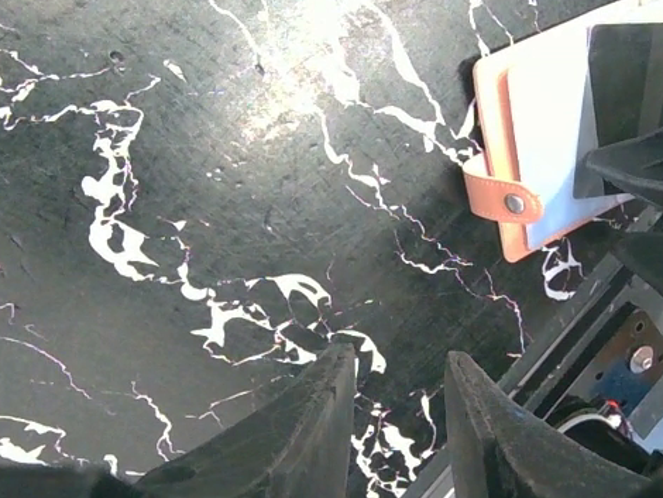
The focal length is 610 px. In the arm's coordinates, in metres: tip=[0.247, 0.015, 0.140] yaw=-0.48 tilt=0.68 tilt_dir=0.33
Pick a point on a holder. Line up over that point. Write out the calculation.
Holder: pixel (552, 129)
Going straight down, the gripper lands at: (252, 229)
Gap right in the image ≈ 0.150 m
Gap up in the image ≈ 0.031 m
Image right, in the arm's axes = (cos(yaw), sin(yaw)) = (cos(-0.48), sin(-0.48)) = (0.887, -0.462)
Image up, in the arm's axes = (-sin(yaw), cos(yaw)) = (0.462, 0.887)
Move = gap right · image right + gap up · image up = 0.150 · (0.887, -0.462) + 0.031 · (0.462, 0.887) = (0.147, -0.042) m
Goal = tip + move = (0.247, 0.015) + (0.147, -0.042) = (0.394, -0.027) m
Length of the move = √(0.147² + (-0.042)²) = 0.153 m
Lined up to begin with (within 0.02 m)? 0.153 ≥ 0.02, so no
